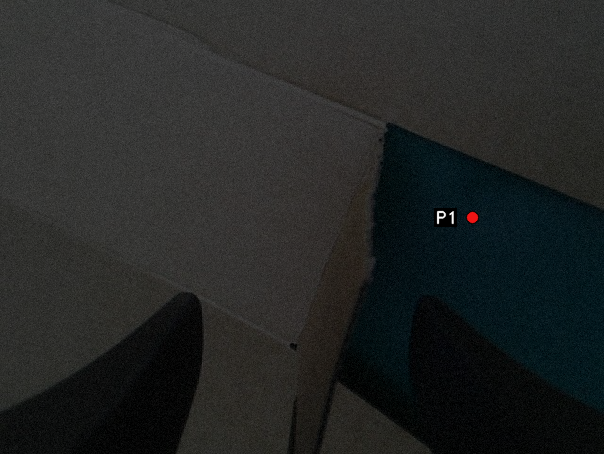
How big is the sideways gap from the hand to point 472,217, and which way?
right: 5.8 cm
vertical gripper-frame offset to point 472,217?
up: 1.1 cm
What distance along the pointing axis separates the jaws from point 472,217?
4.8 cm
